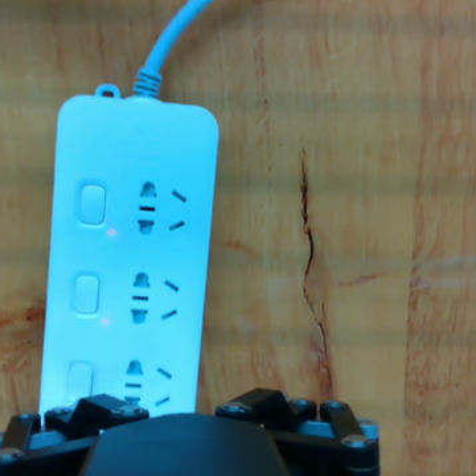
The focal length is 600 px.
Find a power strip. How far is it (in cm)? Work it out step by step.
Location: (138, 143)
Edges: (50, 247), (208, 258)
Span in the image = sqrt((208 - 50)^2 + (258 - 247)^2) = 158 px
Real span ≈ 7.4 cm
Depth = focal length * real span / span in the image = 600 * 7.4 / 158 = 28.1 cm
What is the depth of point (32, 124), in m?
0.296
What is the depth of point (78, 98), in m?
0.268
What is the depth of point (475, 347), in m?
0.321
